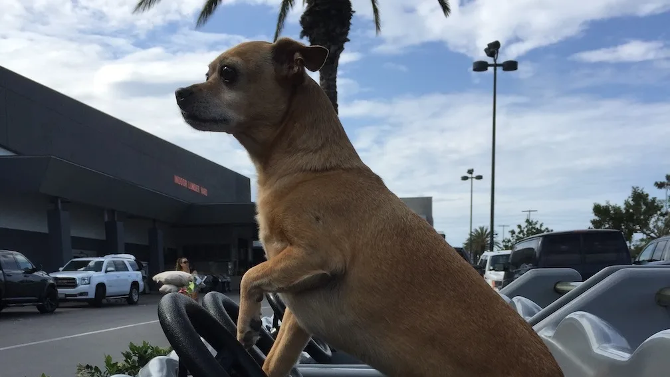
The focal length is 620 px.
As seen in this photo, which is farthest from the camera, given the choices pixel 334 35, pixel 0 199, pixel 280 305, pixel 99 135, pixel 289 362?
pixel 99 135

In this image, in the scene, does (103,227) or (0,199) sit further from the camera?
(103,227)

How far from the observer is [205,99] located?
211 centimetres

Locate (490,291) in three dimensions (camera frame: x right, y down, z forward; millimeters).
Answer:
(457, 302, 1826)

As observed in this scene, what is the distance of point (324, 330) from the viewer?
1780 mm

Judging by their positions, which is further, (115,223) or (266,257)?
(115,223)

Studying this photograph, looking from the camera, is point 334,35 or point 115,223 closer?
point 334,35

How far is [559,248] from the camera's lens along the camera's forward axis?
11.9 metres

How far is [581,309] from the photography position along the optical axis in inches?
103

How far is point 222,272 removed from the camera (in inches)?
1649

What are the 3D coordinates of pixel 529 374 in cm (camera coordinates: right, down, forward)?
(52, 50, 167)

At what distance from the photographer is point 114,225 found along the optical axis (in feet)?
100

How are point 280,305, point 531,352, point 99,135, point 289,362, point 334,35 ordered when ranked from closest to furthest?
point 531,352, point 289,362, point 280,305, point 334,35, point 99,135

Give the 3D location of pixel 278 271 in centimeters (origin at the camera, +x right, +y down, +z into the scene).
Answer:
(-16, 23, 174)

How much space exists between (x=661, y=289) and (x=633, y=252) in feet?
184

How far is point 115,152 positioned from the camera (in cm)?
3100

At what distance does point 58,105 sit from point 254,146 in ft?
88.7

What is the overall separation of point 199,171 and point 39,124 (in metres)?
17.0

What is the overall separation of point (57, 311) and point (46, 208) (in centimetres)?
834

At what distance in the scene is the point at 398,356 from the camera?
66.8 inches

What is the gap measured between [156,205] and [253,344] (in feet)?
110

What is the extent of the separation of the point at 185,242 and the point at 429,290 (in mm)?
43055

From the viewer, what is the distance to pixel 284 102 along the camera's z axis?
2150 millimetres
